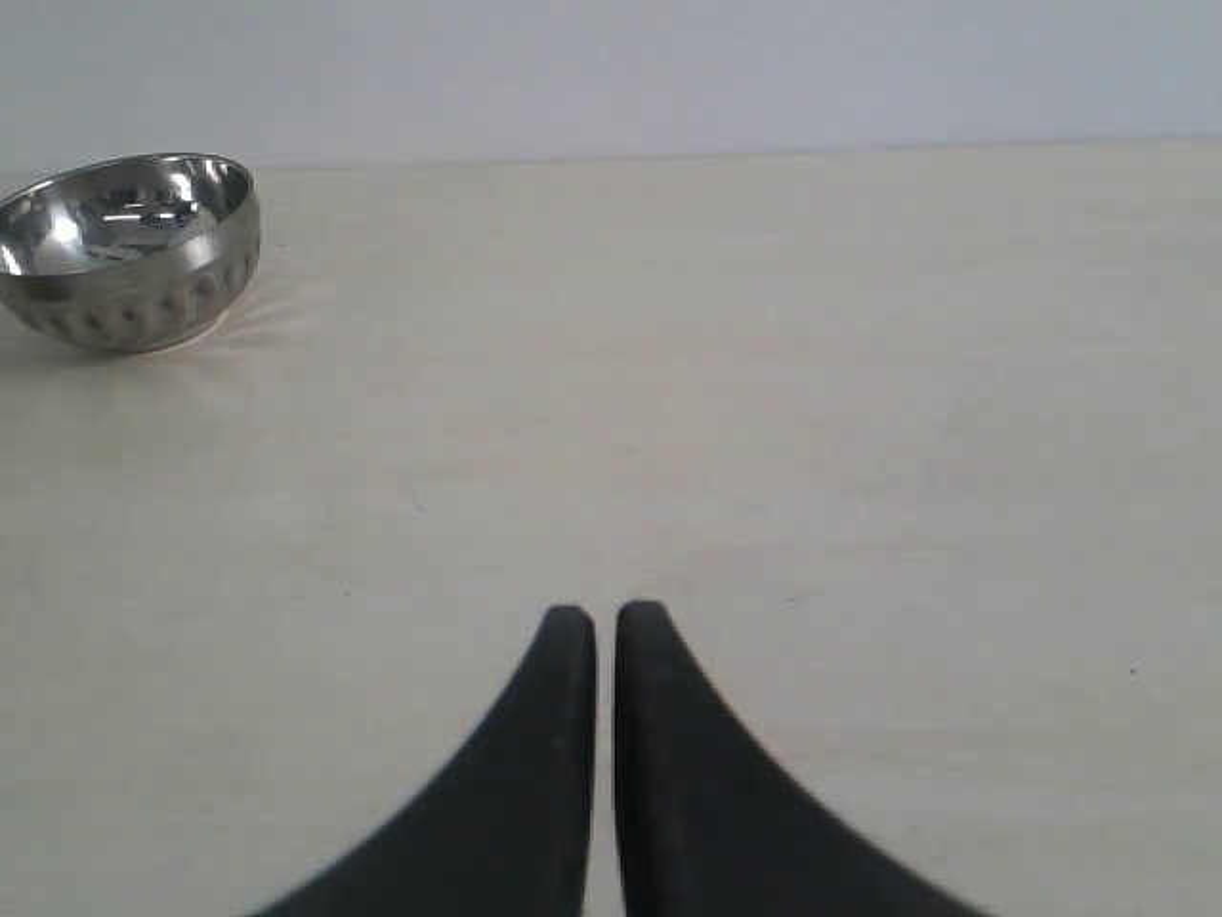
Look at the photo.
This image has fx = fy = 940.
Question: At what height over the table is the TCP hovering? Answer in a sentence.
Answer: I'd estimate 15.9 cm.

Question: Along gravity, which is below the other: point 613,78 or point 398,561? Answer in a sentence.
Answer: Point 398,561 is lower.

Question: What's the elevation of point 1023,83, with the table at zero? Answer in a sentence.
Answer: Its height is 4.0 cm.

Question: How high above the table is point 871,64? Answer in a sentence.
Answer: Its height is 5.6 cm.

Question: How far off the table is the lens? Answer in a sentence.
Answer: It's 25.8 cm up.

